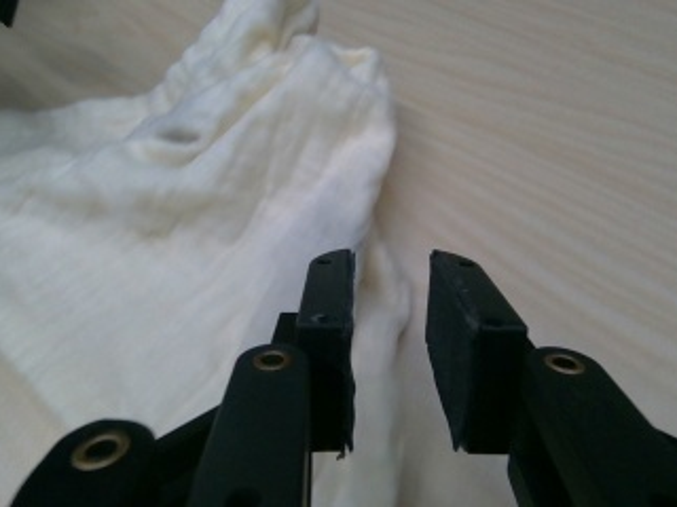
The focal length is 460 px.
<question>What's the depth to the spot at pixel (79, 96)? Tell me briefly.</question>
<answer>About 25 cm from the camera.</answer>
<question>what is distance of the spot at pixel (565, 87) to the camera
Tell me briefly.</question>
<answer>24 cm.</answer>
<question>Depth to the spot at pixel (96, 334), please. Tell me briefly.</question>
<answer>Close to 17 cm.</answer>
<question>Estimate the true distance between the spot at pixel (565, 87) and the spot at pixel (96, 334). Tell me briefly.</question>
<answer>Roughly 25 cm in a straight line.</answer>
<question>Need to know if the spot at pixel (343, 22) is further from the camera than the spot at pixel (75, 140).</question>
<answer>Yep.</answer>
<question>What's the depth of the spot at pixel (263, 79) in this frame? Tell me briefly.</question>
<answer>Roughly 18 cm.</answer>
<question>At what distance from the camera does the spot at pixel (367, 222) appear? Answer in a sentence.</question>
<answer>Its depth is about 18 cm.</answer>
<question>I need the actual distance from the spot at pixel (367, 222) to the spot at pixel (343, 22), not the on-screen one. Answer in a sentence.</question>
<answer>It's about 17 cm.</answer>
